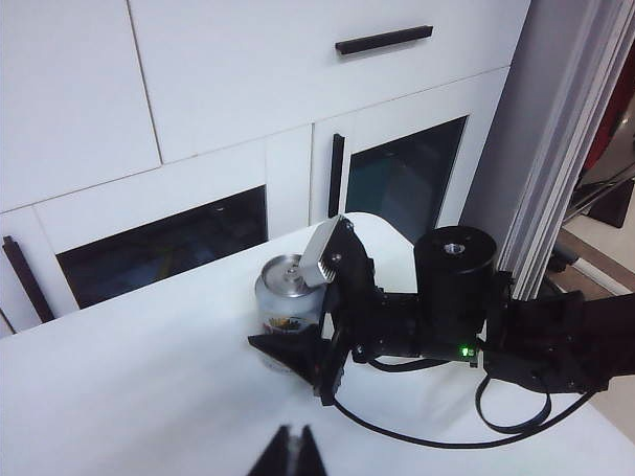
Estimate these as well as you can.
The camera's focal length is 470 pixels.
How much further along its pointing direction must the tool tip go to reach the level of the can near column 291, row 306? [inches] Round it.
11

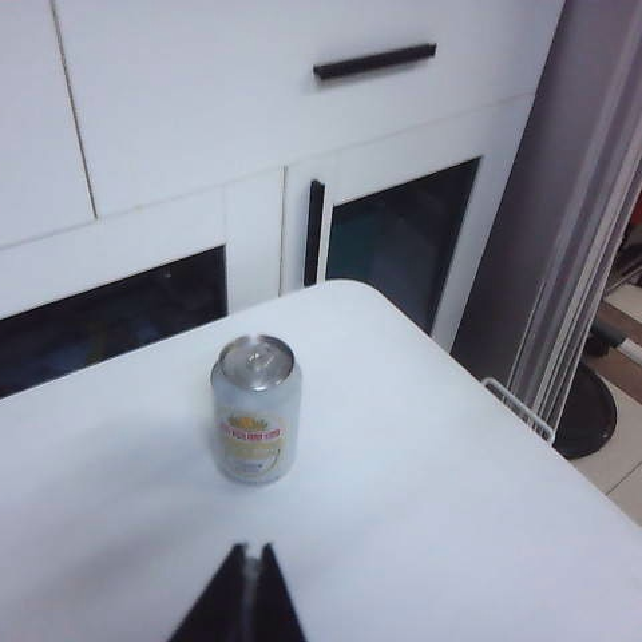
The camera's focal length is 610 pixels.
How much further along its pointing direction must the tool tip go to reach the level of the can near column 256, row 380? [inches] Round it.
11

